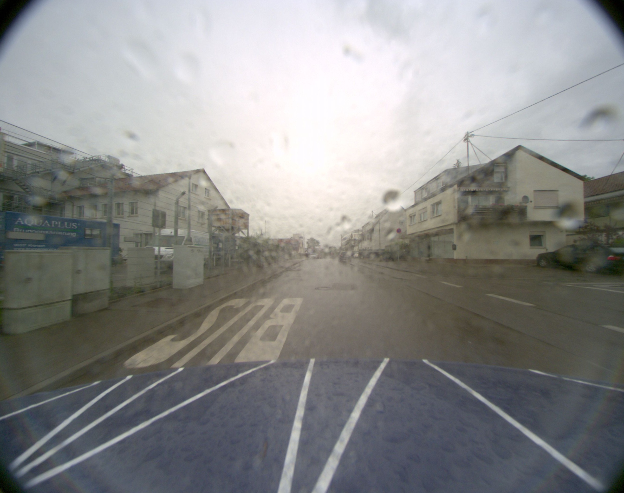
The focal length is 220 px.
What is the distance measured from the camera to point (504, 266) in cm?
1803

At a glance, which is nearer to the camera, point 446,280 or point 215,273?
point 215,273

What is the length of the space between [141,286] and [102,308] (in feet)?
7.12

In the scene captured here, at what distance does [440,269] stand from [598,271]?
7.94m

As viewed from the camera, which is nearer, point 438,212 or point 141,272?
point 141,272

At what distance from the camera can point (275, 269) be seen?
18.1m

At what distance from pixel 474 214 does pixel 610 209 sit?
16078mm

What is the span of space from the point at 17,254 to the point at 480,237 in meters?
29.3

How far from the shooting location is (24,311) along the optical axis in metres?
3.71

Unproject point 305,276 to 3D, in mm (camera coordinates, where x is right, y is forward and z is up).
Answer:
(-497, 13706, -1700)

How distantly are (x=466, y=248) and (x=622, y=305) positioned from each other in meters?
12.4

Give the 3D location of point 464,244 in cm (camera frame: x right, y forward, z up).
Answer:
(1267, 1841, 34)

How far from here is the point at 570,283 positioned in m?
11.1

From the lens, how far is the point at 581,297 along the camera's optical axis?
25.1 ft

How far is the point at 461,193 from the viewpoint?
59.9 ft

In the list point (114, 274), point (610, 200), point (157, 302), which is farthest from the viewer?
point (610, 200)

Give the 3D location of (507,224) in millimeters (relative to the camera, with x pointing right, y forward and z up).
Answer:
(16150, 18246, 2007)

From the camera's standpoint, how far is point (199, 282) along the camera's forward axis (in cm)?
852

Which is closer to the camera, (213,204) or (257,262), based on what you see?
(257,262)

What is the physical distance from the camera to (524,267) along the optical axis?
1717 cm

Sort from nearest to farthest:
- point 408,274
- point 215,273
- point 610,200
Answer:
1. point 215,273
2. point 408,274
3. point 610,200

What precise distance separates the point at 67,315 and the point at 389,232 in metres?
48.4

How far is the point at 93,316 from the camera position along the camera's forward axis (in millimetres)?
4824
